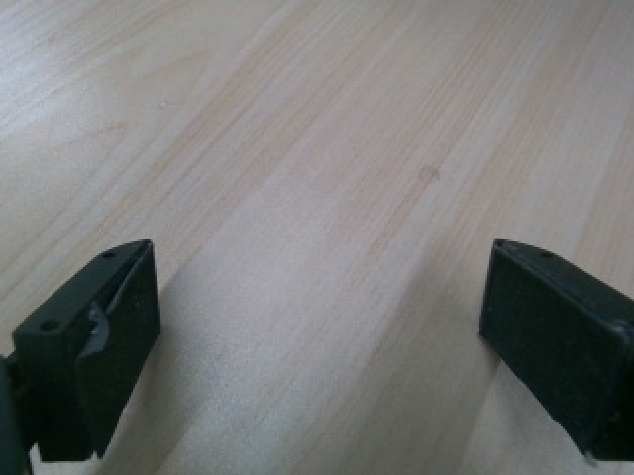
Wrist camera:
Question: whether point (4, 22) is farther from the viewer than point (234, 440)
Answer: Yes

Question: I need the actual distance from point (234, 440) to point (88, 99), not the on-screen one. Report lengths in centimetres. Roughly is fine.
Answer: 11 centimetres

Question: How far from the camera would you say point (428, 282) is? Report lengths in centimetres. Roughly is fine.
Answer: 11 centimetres

